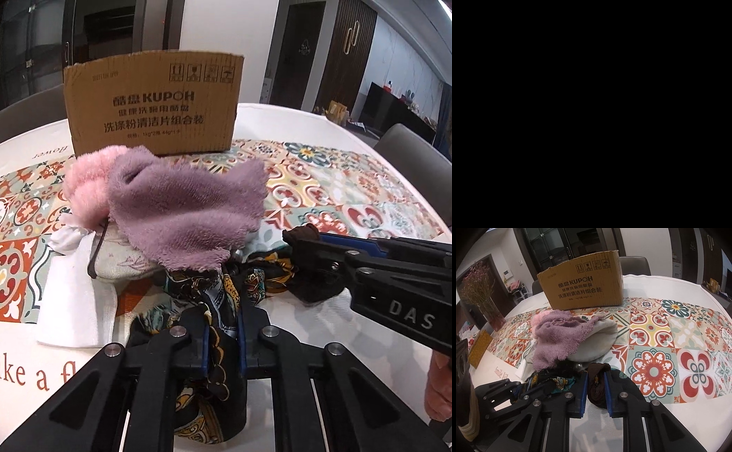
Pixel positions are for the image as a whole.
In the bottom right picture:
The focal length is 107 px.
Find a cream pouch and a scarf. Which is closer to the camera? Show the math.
Cream pouch: pixel (599, 341), depth ~ 17.0 cm
Scarf: pixel (552, 381), depth ~ 12.9 cm
Comparison: 12.9 < 17.0
Closer to the camera: scarf
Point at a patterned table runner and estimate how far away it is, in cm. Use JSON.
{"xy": [654, 334], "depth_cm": 18.5}
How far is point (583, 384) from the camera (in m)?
0.092
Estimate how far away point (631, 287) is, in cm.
34.2
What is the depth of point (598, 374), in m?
0.125
